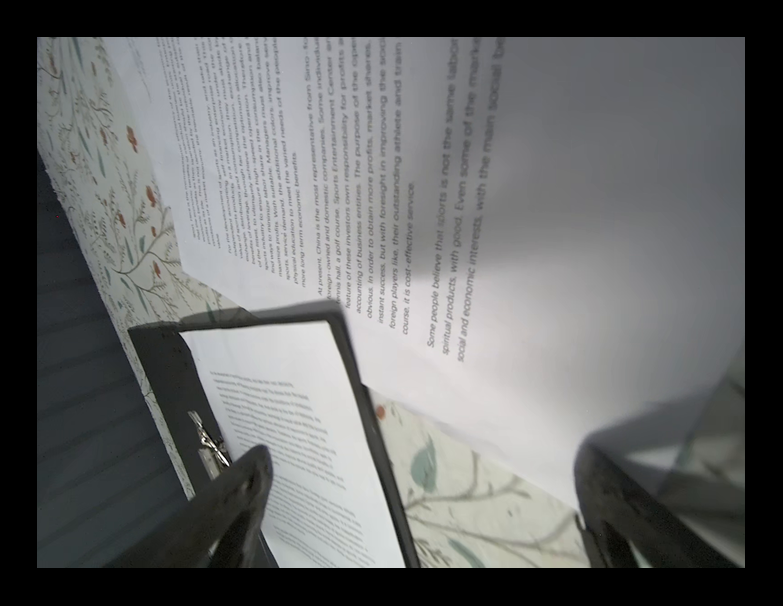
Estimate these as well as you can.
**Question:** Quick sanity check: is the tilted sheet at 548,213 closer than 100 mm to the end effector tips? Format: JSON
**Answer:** {"value": true}

